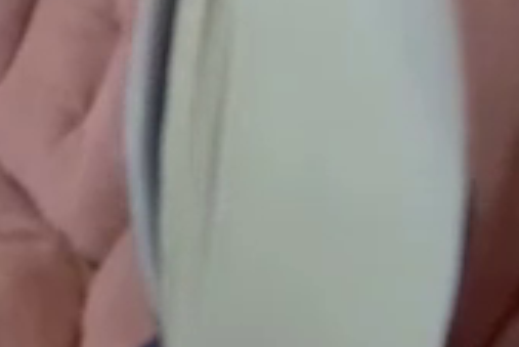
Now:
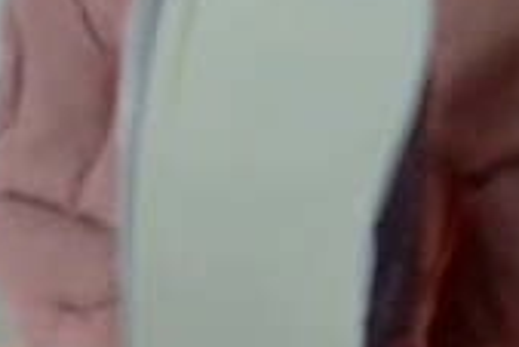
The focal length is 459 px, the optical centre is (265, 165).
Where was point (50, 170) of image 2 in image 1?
out of view
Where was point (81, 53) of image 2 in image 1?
out of view
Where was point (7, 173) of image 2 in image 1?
out of view
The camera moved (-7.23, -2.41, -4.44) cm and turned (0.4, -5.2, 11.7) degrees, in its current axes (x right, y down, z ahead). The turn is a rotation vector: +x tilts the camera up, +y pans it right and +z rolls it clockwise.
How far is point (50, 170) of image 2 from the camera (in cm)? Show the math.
In image 1: out of view, so can't triangulate
Depth ~ 59.7 cm
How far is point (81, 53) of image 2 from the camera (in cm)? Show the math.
In image 1: out of view, so can't triangulate
Depth ~ 55.9 cm
